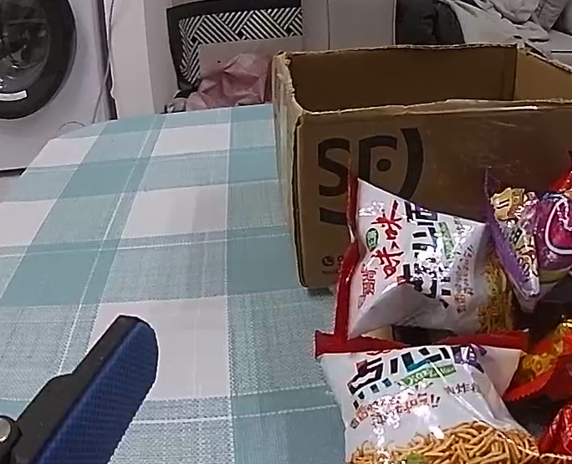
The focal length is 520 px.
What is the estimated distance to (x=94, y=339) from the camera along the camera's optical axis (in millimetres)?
300

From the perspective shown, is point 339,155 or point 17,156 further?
point 17,156

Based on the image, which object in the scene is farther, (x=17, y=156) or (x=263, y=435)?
(x=17, y=156)

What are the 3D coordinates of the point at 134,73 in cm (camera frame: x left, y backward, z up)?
(59.3, -183.7, 58.3)

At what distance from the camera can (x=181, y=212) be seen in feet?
1.433

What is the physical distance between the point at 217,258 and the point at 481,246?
20.6 cm

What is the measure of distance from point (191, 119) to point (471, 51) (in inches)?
14.80

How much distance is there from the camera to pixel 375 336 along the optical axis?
21.6cm

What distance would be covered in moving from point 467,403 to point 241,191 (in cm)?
33.0

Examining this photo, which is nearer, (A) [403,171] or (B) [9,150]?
(A) [403,171]

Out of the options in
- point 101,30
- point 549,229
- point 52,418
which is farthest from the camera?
point 101,30

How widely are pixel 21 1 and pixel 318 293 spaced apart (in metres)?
1.831

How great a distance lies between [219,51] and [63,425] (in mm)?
2461

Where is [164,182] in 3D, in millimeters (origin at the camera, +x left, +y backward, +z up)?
(120, -495, 46)

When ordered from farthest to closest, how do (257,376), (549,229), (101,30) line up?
(101,30) > (257,376) > (549,229)

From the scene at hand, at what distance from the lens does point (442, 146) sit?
0.908 feet

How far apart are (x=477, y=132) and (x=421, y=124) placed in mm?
35

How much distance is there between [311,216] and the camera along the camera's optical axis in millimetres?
300

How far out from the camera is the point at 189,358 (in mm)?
279

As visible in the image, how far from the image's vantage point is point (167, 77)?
2183mm

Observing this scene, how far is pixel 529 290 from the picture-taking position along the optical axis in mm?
208

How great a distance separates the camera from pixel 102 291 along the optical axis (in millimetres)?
343

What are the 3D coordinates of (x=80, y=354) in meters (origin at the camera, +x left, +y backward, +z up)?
(0.125, -0.288, -0.075)
